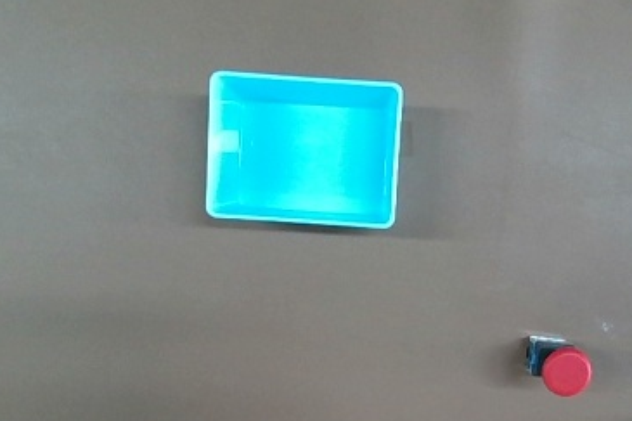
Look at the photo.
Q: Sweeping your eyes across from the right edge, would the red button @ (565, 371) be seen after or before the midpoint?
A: Before.
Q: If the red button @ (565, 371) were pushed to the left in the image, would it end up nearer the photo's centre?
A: Yes.
